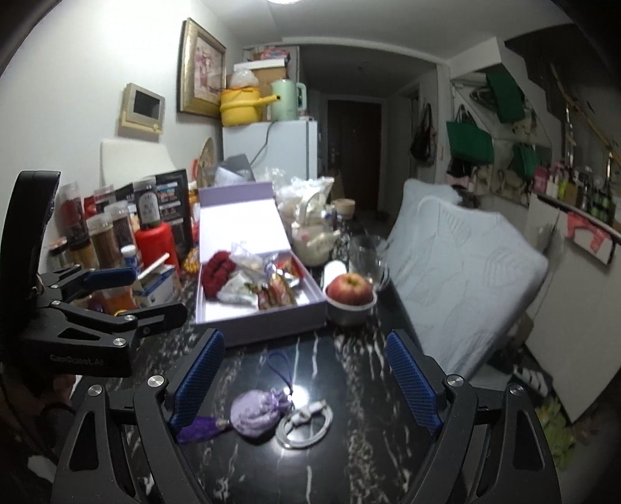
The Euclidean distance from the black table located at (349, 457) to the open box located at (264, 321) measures 0.246 m.
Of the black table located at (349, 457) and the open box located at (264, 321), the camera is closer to the black table.
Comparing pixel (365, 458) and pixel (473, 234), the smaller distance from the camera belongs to pixel (365, 458).
